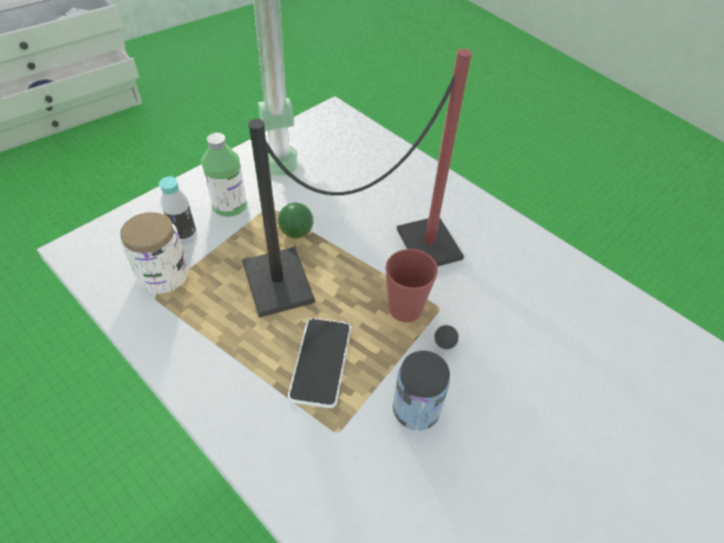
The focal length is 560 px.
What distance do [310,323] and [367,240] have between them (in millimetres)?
218

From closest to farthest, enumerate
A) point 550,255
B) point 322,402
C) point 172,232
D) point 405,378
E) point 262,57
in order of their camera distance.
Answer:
point 405,378, point 322,402, point 172,232, point 262,57, point 550,255

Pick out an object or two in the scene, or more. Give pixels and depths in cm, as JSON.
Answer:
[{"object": "bottle", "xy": [177, 209], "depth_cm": 96.3}, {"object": "phone", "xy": [320, 364], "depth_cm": 86.7}, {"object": "jar", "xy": [420, 389], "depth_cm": 72.4}]

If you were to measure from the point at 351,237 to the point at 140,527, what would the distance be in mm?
964

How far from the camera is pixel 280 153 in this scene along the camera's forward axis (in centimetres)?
112.8

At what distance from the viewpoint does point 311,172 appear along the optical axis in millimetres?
1168

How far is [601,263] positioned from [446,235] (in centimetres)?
122.8

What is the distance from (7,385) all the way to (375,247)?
4.231ft

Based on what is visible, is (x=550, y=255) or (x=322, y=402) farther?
(x=550, y=255)

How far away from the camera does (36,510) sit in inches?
56.31

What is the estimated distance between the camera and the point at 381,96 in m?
2.674

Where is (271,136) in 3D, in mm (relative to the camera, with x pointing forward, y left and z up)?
(1100, 178, 265)

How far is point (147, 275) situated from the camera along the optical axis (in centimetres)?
91.2

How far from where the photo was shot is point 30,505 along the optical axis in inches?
56.61

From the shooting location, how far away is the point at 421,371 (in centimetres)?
74.2

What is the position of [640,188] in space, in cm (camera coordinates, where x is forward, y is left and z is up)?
(231.0, -116.0, 34.8)

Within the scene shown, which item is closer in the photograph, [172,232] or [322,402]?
[322,402]

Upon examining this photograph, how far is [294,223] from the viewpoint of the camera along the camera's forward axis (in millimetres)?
998
